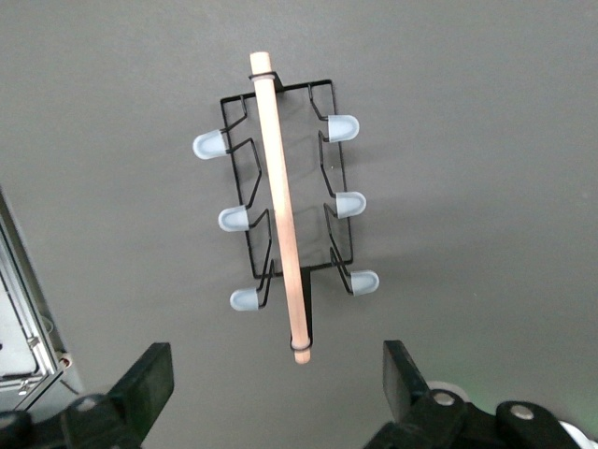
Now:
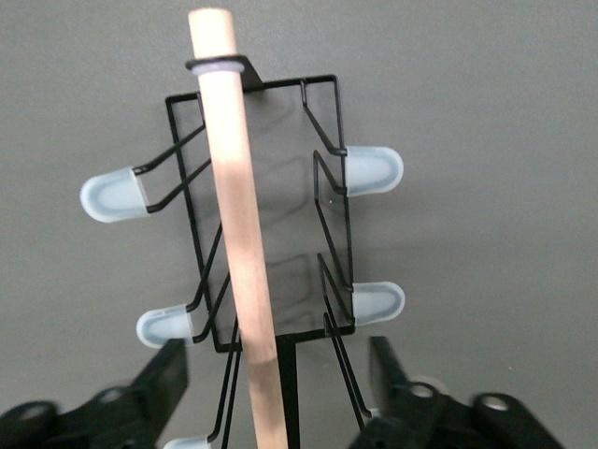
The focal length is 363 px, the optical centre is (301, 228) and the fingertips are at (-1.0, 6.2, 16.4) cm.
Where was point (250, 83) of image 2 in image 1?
[275, 87]
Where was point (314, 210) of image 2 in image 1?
[320, 174]
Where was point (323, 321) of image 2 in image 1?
[330, 255]
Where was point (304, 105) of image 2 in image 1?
[311, 100]
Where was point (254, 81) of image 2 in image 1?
[278, 86]
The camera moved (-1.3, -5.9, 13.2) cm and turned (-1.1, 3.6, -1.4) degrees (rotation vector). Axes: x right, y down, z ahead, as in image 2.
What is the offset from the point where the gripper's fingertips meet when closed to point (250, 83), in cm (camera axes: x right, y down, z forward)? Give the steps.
In image 1: (275, 87)
Lens distortion: small
With the camera's turn undone = (275, 87) rotated by (1.1, -3.6, 1.4) degrees = (255, 77)
Shift in y = 77 − 83 = -6 px, too small to triangulate
Depth by eye ≈ 26.2 cm
Right of the camera = (x − centre x) × depth ÷ focal length = (250 − 301) × 26.2 ÷ 363 = -3.7 cm
Down from the camera = (y − centre y) × depth ÷ focal length = (83 − 228) × 26.2 ÷ 363 = -10.5 cm
Offset = (right, down, depth) − fingertips = (-3.7, -10.5, 26.2) − (-1.0, 6.2, 16.4) = (-2.7, -16.7, 9.8) cm
Would the fingertips close on that exact spot? no
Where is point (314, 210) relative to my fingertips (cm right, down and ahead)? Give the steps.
In image 1: (320, 174)
Lens distortion: small
With the camera's turn undone = (320, 174) rotated by (1.1, -3.6, 1.4) degrees = (299, 167)
Shift in y = 167 − 210 = -43 px
Pixels from centre = 167 − 228 = -61 px
Depth = (focal length × move down − pixels from centre × move ahead) ÷ shift = (363 × (-5.9) − (-61) × 13.2) ÷ (-43) = (-2141.7 − (-805.2)) ÷ (-43) = -1336.5 ÷ (-43) = 31.1 cm
Right of the camera = (x − centre x) × depth ÷ focal length = (314 − 301) × 31.1 ÷ 363 = 1.1 cm
Down from the camera = (y − centre y) × depth ÷ focal length = (210 − 228) × 31.1 ÷ 363 = -1.5 cm
Offset = (right, down, depth) − fingertips = (1.1, -1.5, 31.1) − (-1.0, 6.2, 16.4) = (2.1, -7.7, 14.7) cm
Would the fingertips close on that exact spot? no
